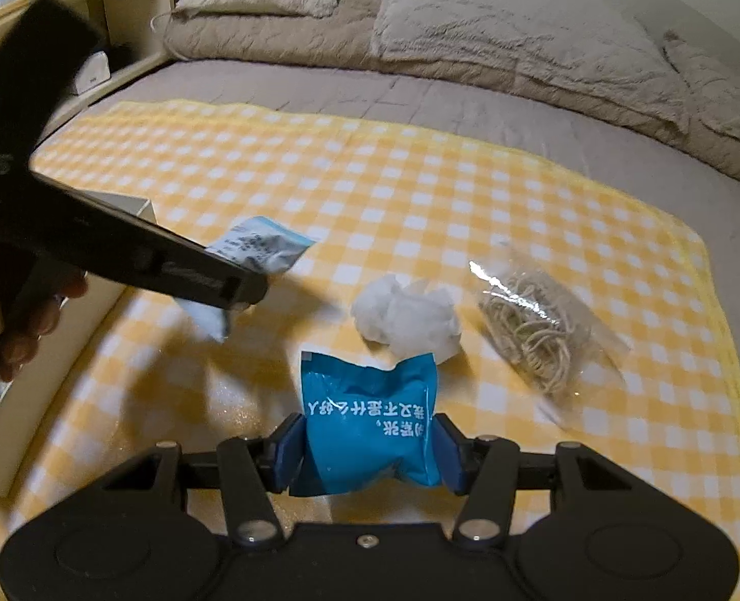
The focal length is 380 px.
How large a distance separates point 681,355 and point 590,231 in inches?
6.24

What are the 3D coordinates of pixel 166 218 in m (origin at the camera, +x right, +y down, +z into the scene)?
(-0.205, -0.086, 0.339)

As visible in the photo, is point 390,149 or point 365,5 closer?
point 390,149

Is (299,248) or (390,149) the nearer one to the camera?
(299,248)

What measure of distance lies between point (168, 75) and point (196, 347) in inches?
29.36

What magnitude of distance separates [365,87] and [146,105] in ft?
1.267

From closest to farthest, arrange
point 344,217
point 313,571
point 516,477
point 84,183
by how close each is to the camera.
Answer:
point 313,571 < point 516,477 < point 344,217 < point 84,183

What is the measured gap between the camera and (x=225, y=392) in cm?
21.7

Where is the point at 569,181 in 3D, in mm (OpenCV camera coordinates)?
(242, -149, 403)

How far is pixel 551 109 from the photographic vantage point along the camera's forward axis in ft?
1.954

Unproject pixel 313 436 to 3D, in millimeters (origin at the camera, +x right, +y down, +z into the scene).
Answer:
(-19, 46, 122)

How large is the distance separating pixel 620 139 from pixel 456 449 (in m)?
0.714

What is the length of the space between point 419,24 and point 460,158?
1.373 feet

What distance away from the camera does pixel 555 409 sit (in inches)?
8.51

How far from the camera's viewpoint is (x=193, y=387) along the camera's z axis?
21.8 cm

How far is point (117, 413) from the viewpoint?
0.200m

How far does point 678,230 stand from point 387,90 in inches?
19.49

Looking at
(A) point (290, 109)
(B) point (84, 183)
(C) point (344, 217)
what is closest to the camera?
(C) point (344, 217)

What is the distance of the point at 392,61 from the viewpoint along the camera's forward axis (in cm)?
63.3

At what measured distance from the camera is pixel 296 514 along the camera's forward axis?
172 millimetres

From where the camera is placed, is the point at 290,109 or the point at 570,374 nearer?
the point at 570,374

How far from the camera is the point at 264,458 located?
3.56 inches

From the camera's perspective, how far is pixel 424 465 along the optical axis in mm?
124
